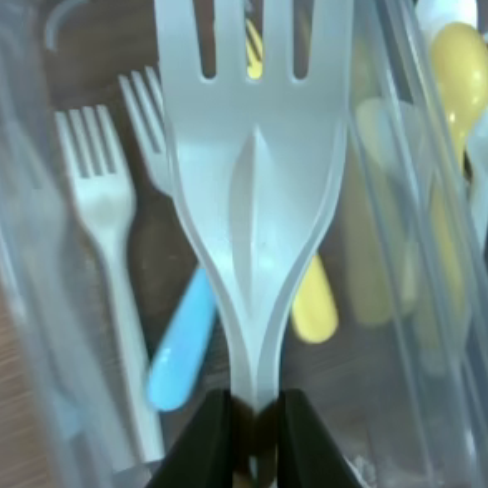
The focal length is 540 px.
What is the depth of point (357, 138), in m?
0.271
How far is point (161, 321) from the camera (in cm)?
26.3
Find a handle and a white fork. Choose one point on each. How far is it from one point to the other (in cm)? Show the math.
Handle: pixel (183, 346), depth ≈ 25.3 cm
White fork: pixel (98, 171), depth ≈ 25.8 cm
Offset across the image ≈ 9.2 cm
Depth offset = 25.8 - 25.3 = 0.5 cm
Distance = sqrt(offset across the image^2 + depth offset^2) = sqrt(9.2^2 + 0.5^2) = 9.2 cm
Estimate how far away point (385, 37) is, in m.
0.271
